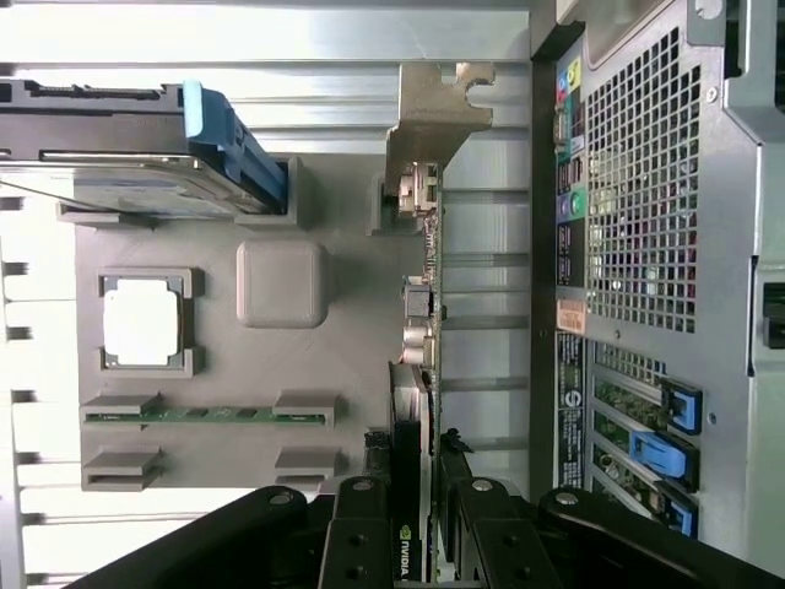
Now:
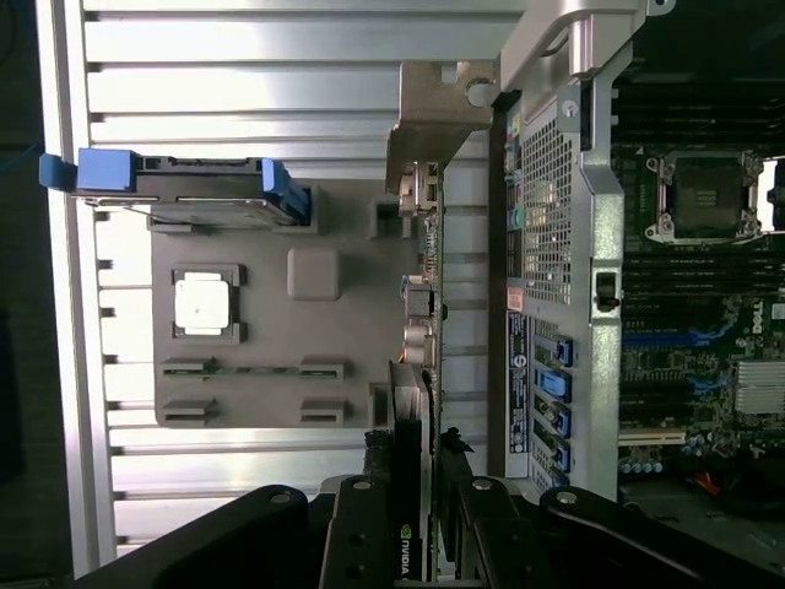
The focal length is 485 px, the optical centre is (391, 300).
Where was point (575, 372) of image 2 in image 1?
[708, 444]
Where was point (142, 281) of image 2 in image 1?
[66, 292]
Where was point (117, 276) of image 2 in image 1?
[30, 285]
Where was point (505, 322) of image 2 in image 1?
[554, 346]
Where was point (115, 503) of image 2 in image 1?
[30, 588]
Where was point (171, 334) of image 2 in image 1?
[99, 364]
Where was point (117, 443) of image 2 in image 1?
[31, 509]
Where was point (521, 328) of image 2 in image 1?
[575, 354]
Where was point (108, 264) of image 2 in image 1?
[21, 268]
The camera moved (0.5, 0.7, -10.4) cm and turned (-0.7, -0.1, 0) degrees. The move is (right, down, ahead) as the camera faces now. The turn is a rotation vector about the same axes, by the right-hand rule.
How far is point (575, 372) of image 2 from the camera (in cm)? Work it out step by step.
Same point in image 1: (708, 444)
Lens distortion: small
Corrected for the turn = (708, 444) rotated by (0.7, 0.1, 0) degrees = (708, 438)
Shift in x = 708 − 575 = 133 px
Pixels from centre = 708 − 391 = 317 px
Depth = (focal length × move right − pixels from centre × move ahead) ÷ shift = (485 × 0.5 − 317 × (-10.4)) ÷ 133 = (242.5 − (-3296.8)) ÷ 133 = 3539.3 ÷ 133 = 26.6 cm
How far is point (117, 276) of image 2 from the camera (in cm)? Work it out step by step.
Same point in image 1: (30, 285)
Lens distortion: small
Corrected for the turn = (30, 285) rotated by (0.7, 0.1, 0) degrees = (31, 279)
Shift in x = 31 − 117 = -86 px
Pixels from centre = 31 − 391 = -360 px
Depth = (focal length × move right − pixels from centre × move ahead) ÷ shift = (485 × 0.5 − (-360) × (-10.4)) ÷ (-86) = (242.5 − 3744) ÷ (-86) = -3501.5 ÷ (-86) = 40.7 cm
